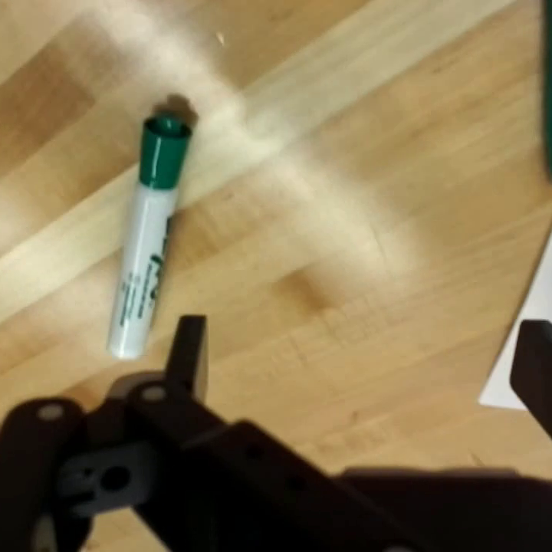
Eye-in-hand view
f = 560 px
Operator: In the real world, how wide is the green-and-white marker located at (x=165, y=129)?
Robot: I'd say 0.6 in.
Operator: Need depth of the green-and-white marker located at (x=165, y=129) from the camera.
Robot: Roughly 8.0 in.
